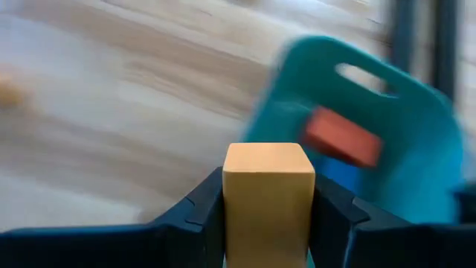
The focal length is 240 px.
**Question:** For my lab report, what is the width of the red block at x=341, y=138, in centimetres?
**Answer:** I'd put it at 3.4 centimetres.

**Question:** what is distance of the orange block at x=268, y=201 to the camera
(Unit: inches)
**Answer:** Looks like 3.0 inches.

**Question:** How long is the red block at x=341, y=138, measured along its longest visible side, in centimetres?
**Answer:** Approximately 7.2 centimetres.

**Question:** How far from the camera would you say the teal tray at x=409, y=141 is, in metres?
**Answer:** I'd say 0.200 metres.

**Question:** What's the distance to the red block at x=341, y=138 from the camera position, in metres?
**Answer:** That's 0.208 metres.

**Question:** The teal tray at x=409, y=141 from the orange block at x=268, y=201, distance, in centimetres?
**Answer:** Looks like 18.0 centimetres.

